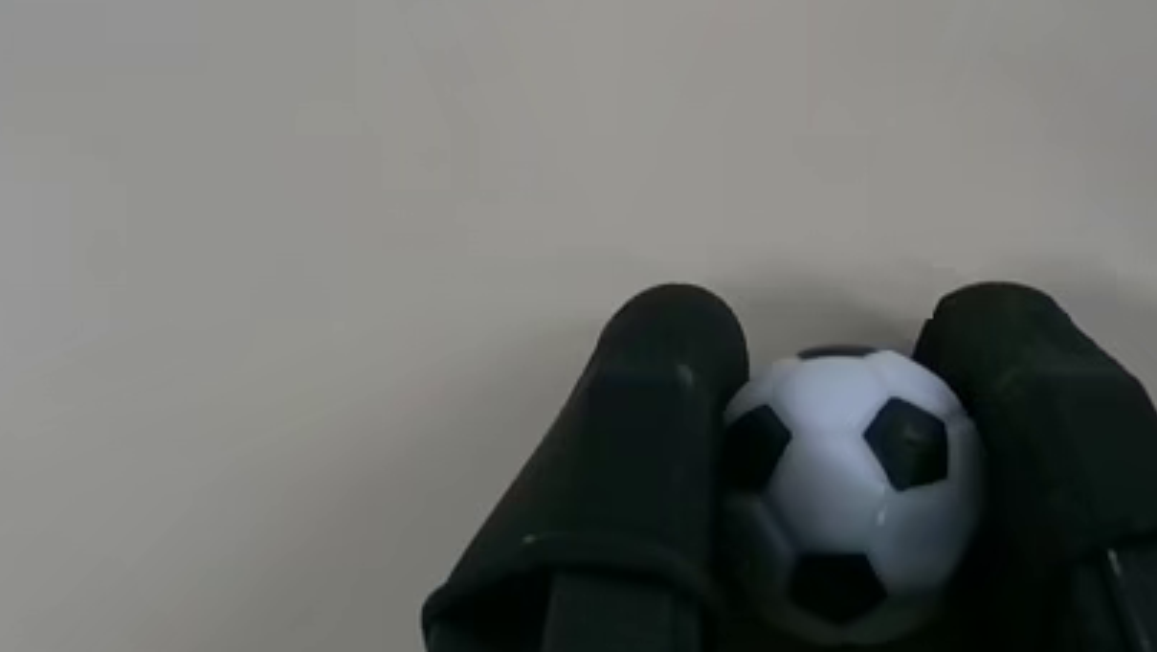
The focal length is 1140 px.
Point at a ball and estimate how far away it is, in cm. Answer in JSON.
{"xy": [851, 489], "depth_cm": 7.4}
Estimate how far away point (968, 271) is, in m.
0.102
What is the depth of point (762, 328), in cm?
9.9
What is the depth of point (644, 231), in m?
0.108
